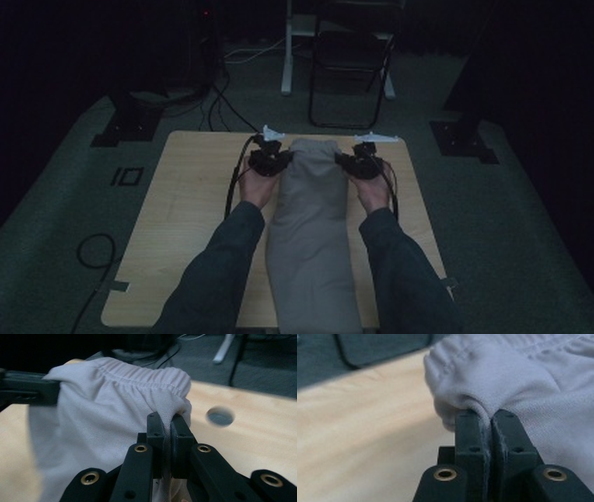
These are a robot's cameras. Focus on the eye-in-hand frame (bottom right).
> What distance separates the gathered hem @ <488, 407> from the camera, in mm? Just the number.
98
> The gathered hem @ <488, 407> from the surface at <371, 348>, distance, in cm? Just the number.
133.6
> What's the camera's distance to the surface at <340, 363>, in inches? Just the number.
49.9
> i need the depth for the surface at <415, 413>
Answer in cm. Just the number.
32.3
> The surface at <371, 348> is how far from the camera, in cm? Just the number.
133.6
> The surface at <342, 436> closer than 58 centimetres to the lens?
Yes
